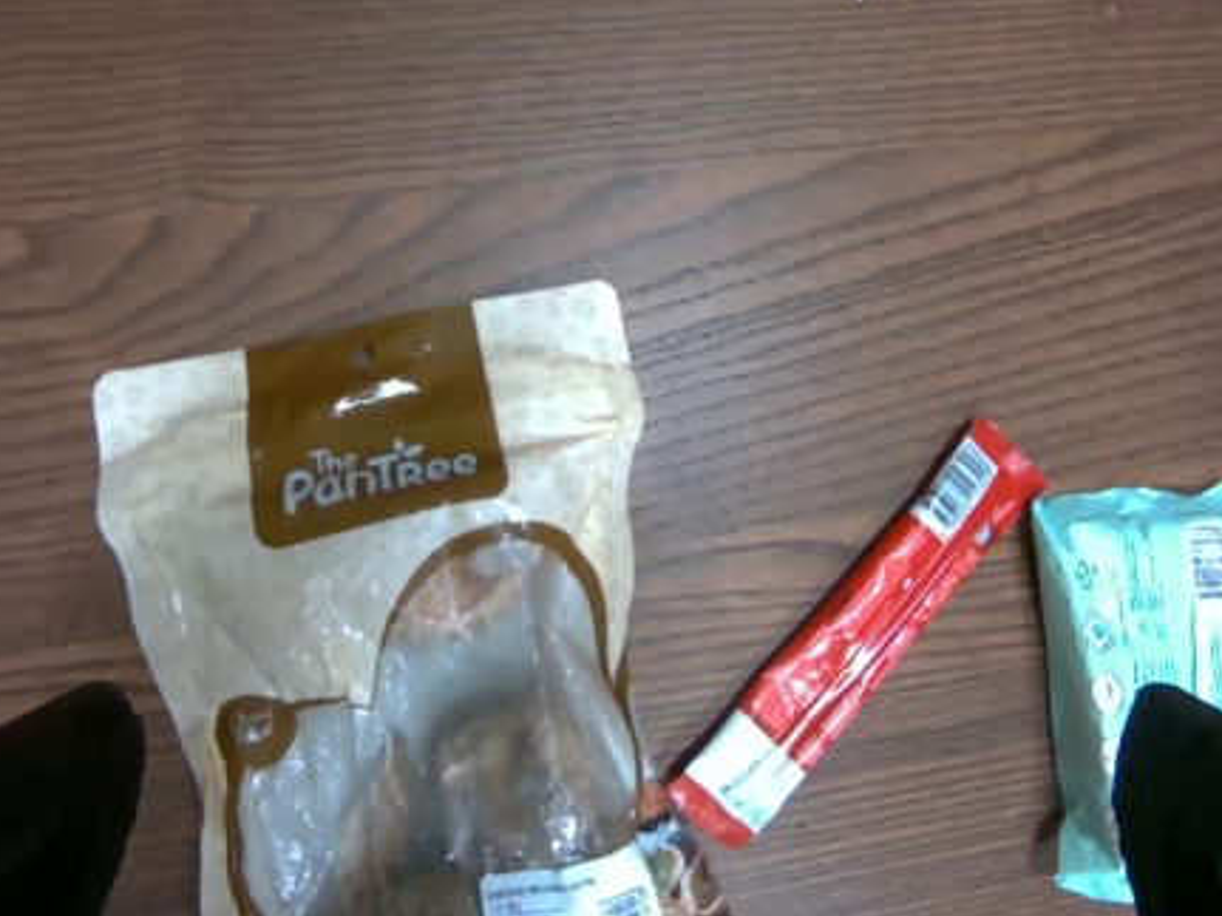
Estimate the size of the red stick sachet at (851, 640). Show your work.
Physical span ≈ 15.7 cm
Edges: (700, 823), (1013, 445)
Apparent span = sqrt((1013 - 700)^2 + (823 - 445)^2) = 491 px
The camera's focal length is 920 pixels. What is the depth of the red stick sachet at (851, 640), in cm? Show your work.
Distance = focal length * physical span / apparent span = 920 * 15.7 / 491 = 29.4 cm
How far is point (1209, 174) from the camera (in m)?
0.333
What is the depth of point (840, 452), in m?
0.304
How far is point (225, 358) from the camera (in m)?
0.276
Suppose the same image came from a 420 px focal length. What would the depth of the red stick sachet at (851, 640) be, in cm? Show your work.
Distance = focal length * physical span / apparent span = 420 * 15.7 / 491 = 13.4 cm
